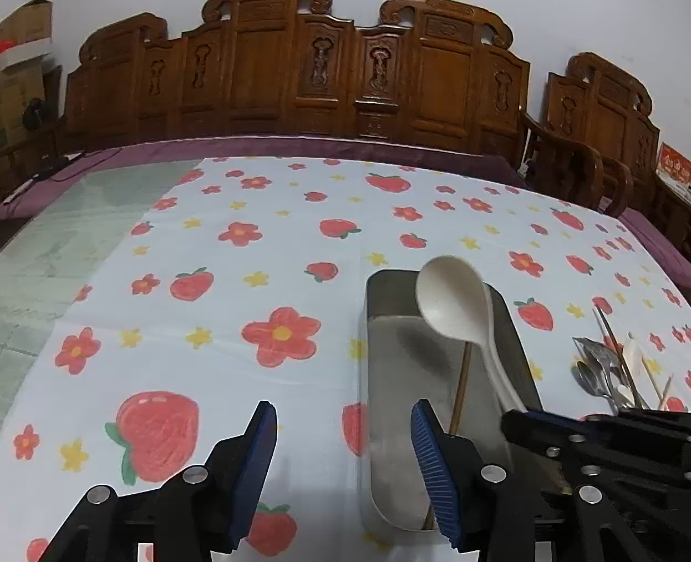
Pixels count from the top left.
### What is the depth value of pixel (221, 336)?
28.8 centimetres

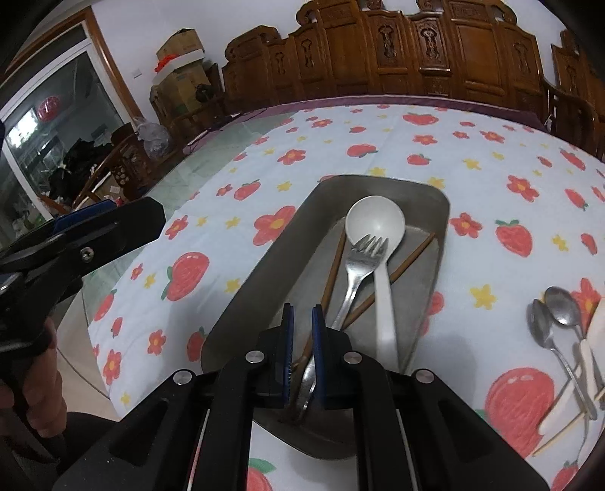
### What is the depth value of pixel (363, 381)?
6.5 centimetres

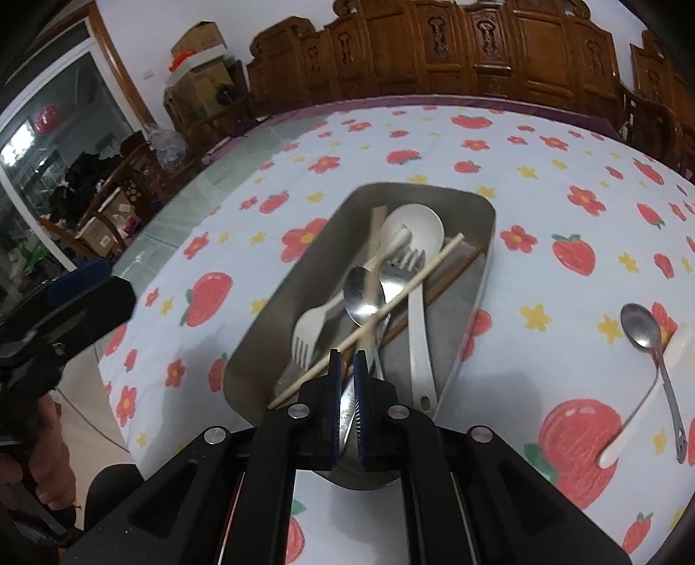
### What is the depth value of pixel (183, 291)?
31.1 centimetres

